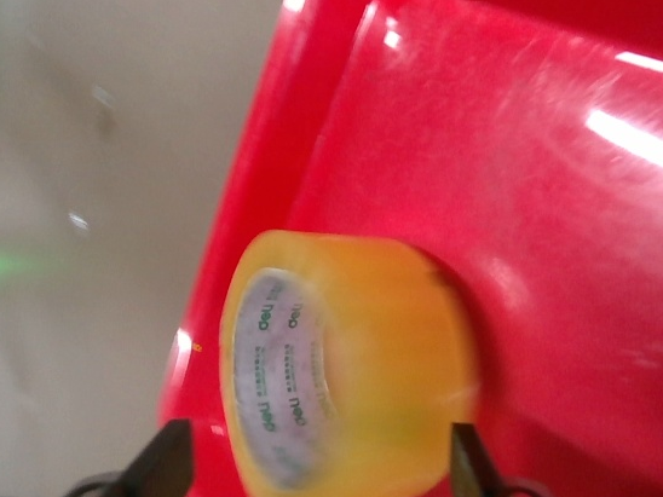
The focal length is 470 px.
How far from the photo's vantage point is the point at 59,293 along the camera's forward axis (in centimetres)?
52.4

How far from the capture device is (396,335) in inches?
5.85

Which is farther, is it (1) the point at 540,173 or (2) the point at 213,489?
(2) the point at 213,489

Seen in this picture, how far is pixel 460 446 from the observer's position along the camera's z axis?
12.9 cm

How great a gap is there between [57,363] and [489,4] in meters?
0.561

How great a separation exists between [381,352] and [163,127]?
28.1 cm

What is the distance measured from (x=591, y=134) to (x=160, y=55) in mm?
314

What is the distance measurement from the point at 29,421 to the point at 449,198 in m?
0.663

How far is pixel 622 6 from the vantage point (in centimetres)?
13.9

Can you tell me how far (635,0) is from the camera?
5.33 inches

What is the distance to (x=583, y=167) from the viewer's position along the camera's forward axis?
154 mm

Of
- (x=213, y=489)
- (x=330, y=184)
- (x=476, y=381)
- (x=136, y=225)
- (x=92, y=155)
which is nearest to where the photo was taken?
(x=476, y=381)

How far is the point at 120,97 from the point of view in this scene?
40.7 centimetres

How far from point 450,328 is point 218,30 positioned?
24.7 cm

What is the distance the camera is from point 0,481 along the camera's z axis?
2.423 ft

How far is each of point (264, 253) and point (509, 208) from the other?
9.3 cm

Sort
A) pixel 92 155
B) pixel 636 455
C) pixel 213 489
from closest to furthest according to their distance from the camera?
pixel 636 455
pixel 213 489
pixel 92 155

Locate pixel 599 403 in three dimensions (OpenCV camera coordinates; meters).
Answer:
(0.090, 0.052, 0.150)

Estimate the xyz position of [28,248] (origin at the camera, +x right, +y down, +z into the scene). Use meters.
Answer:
(-0.378, 0.000, 0.601)

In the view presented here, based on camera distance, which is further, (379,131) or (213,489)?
(213,489)

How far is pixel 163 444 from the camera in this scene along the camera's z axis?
0.437 feet

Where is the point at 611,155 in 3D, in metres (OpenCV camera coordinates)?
(0.092, -0.031, 0.149)

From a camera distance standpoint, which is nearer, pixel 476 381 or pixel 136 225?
pixel 476 381
